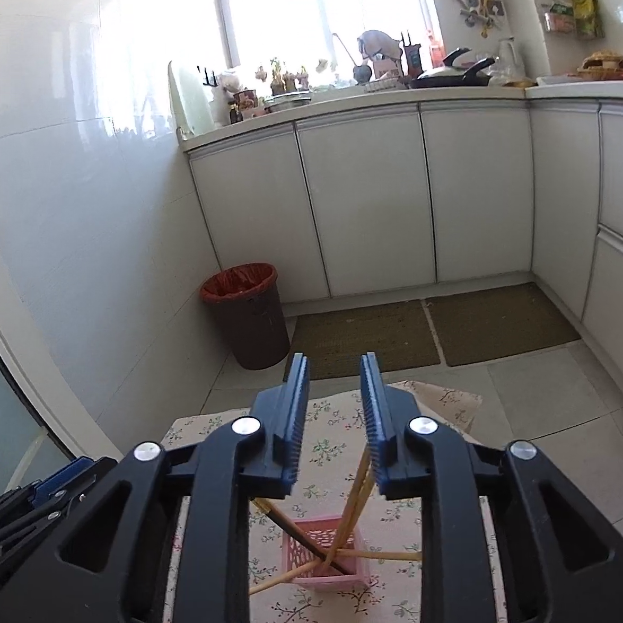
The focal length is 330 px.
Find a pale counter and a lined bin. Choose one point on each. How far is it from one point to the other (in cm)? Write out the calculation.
Pale counter: pixel (448, 95), depth ≈ 85.9 cm
Lined bin: pixel (248, 323), depth ≈ 98.1 cm
Difference in the image plane ≈ 94.8 cm
Depth difference = 98.1 − 85.9 = 12.2 cm
Straight-line distance = √(difference in the image plane² + depth difference²) = √(94.8² + 12.2²) = 95.6 cm
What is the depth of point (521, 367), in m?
0.83
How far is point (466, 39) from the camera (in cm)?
116.4
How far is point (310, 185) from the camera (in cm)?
104.4
